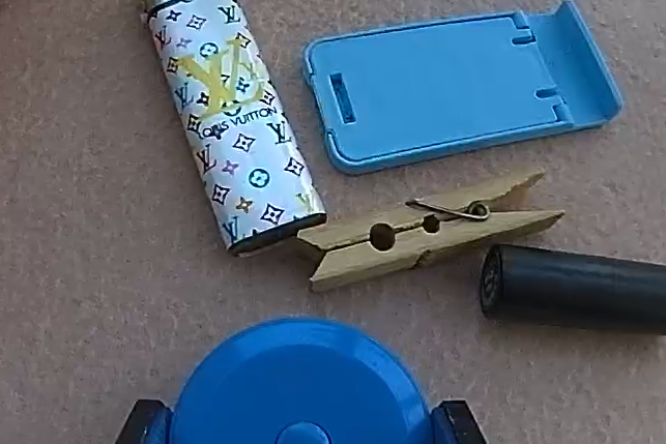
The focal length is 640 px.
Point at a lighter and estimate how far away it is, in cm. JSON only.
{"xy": [257, 183], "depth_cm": 13.5}
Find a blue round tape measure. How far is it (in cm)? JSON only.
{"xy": [297, 431], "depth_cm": 10.9}
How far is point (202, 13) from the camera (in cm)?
14.7
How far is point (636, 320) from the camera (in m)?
0.13
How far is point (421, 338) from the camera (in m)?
0.14
